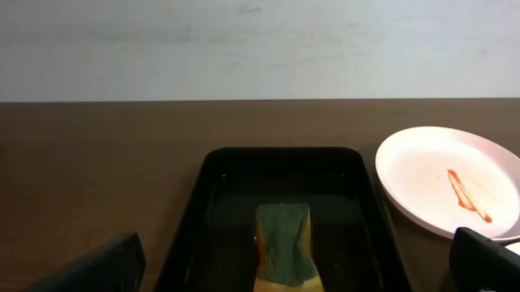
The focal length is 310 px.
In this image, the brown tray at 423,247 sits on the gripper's right.
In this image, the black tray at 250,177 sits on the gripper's left.
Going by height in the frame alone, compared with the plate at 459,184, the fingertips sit lower.
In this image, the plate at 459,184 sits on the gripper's right.
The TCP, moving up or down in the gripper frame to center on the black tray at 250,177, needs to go 6 inches down.
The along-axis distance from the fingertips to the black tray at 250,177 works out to 10 inches.
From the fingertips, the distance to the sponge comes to 7 inches.
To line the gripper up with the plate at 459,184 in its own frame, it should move 8 inches right and 6 inches down.
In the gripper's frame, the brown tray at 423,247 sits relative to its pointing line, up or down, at 6 inches down.
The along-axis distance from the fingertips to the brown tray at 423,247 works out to 6 inches.
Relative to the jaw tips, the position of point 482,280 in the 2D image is lower.
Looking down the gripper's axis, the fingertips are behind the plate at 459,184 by 10 inches.
